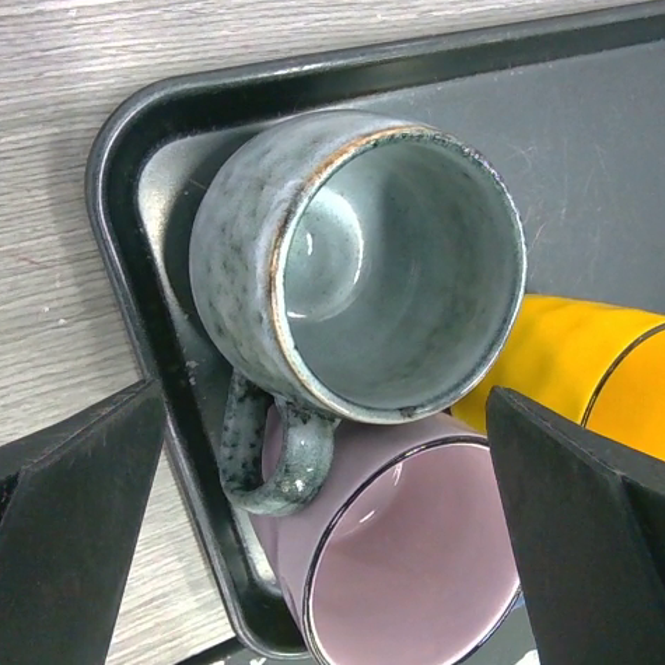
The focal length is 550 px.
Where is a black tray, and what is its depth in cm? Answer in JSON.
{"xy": [619, 119], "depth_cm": 27.8}
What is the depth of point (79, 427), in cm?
10.6
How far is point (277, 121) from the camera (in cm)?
20.6
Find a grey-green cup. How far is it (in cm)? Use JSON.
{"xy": [357, 245], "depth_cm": 21.9}
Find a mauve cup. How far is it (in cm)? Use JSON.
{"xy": [395, 566], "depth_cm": 22.0}
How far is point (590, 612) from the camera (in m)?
0.09
